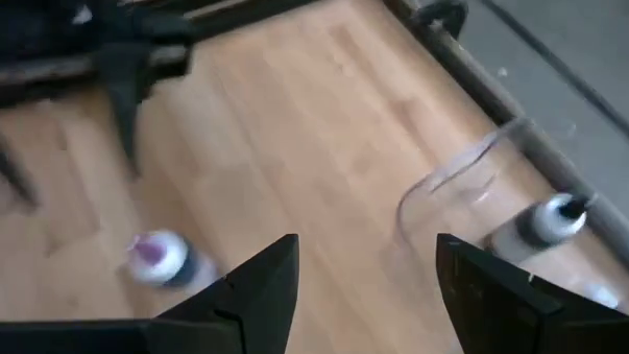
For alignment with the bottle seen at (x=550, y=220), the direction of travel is right.
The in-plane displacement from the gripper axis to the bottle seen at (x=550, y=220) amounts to 14.0 cm right and 5.0 cm down.
